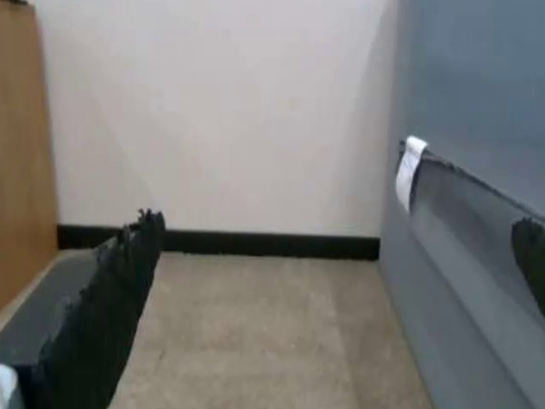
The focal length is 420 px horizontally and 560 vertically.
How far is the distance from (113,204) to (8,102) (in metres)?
0.284

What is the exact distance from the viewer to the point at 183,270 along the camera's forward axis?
39.96 inches

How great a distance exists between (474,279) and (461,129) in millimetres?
453

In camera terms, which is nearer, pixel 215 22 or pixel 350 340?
pixel 350 340

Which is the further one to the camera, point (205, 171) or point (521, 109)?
point (205, 171)

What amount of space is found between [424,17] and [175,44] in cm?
56.3

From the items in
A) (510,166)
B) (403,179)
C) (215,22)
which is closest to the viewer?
(510,166)

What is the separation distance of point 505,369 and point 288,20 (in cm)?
77.2

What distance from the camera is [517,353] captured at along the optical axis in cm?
38.3

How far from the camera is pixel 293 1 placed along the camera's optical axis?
3.255ft

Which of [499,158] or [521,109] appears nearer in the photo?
[499,158]

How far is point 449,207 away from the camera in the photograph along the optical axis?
558 mm

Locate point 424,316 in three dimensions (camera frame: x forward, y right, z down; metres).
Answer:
(0.662, 0.249, 0.137)

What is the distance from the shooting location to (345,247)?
109.8cm

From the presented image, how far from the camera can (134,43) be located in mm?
1016

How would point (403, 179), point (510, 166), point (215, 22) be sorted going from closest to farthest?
point (510, 166), point (403, 179), point (215, 22)

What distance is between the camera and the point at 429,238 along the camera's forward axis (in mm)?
618

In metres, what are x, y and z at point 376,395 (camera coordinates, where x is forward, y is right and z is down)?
(0.678, 0.174, 0.240)

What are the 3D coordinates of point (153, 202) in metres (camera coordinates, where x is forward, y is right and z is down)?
(1.090, -0.300, -0.002)

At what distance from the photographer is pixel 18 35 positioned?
0.917 metres

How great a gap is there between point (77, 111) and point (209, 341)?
56.1cm

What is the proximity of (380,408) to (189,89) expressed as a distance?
69.9 cm

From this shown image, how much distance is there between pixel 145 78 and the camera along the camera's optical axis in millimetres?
1030
